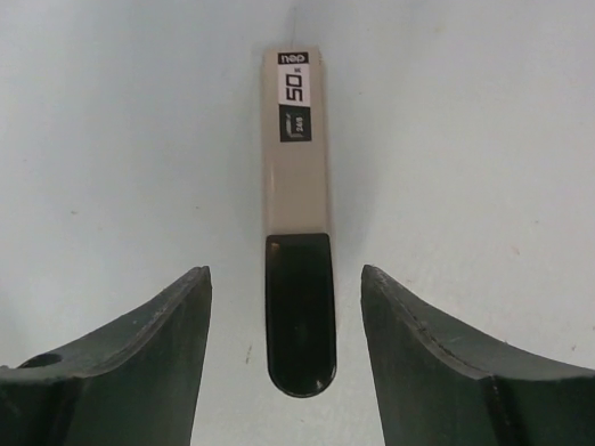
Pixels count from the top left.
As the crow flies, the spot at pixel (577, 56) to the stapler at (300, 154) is 15 cm.
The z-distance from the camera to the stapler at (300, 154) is 18 cm.
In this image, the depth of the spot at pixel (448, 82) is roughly 22 cm.
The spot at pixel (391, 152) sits 22 cm from the camera.
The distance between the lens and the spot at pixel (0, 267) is 23 cm.
